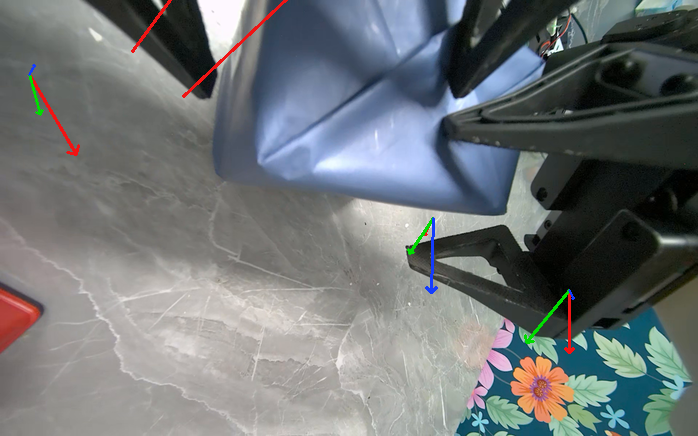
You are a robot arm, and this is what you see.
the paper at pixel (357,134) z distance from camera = 7.7 cm
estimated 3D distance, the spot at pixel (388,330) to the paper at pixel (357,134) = 29.2 cm
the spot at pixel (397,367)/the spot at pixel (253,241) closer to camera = the spot at pixel (253,241)
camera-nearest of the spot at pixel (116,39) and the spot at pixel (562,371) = the spot at pixel (116,39)
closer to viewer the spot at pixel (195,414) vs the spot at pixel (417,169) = the spot at pixel (417,169)
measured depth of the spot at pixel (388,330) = 31.5 cm
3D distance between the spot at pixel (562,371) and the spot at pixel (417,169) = 61.4 cm
